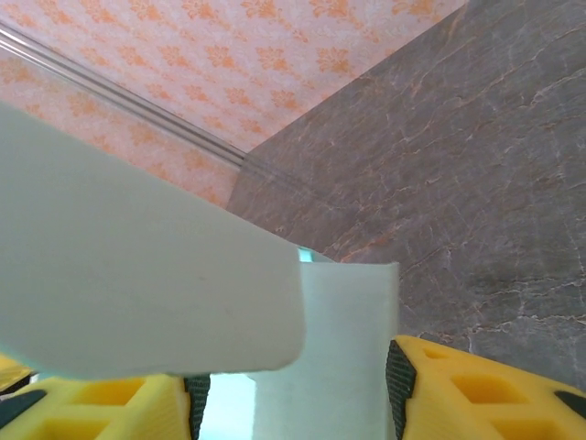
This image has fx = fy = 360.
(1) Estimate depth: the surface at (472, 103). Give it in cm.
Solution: About 29.6 centimeters.
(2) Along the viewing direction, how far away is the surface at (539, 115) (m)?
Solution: About 0.240 meters.
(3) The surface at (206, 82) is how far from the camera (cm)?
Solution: About 64.3 centimeters.
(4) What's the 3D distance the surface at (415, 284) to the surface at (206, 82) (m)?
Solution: About 0.536 meters.
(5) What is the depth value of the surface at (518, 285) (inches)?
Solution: About 8.2 inches.
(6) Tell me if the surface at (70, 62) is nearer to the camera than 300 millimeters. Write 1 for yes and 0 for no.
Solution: 0
